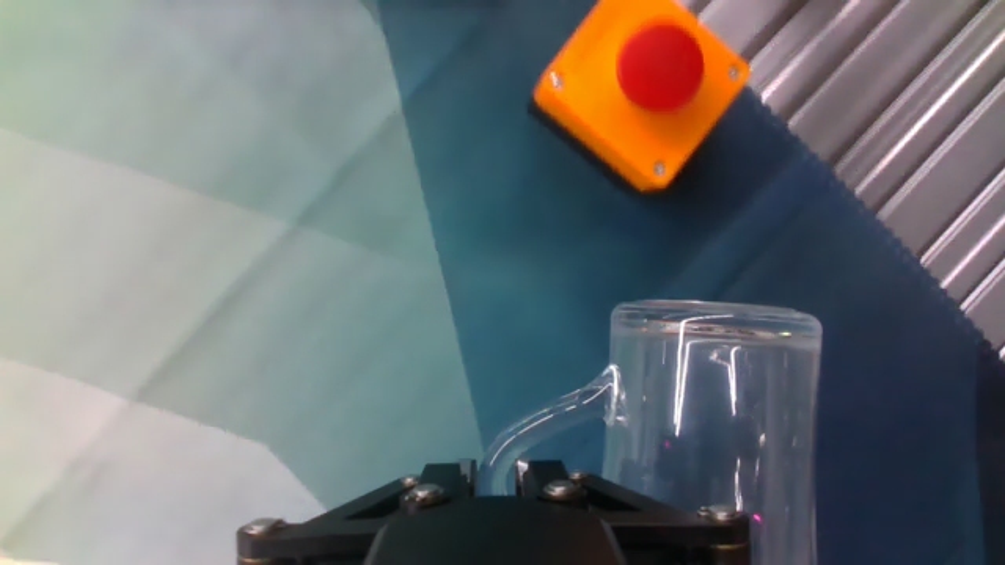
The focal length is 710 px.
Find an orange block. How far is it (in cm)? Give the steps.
Position in the image: (644, 79)
Endpoints: (576, 32), (706, 134)
Size in the image = sqrt((706 - 576)^2 + (134 - 32)^2) = 165 px
True size: about 8.0 cm
Depth = focal length * true size / size in the image = 710 * 8.0 / 165 = 34.4 cm
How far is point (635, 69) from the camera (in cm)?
32.0
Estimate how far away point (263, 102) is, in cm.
38.9
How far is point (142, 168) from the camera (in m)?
0.386
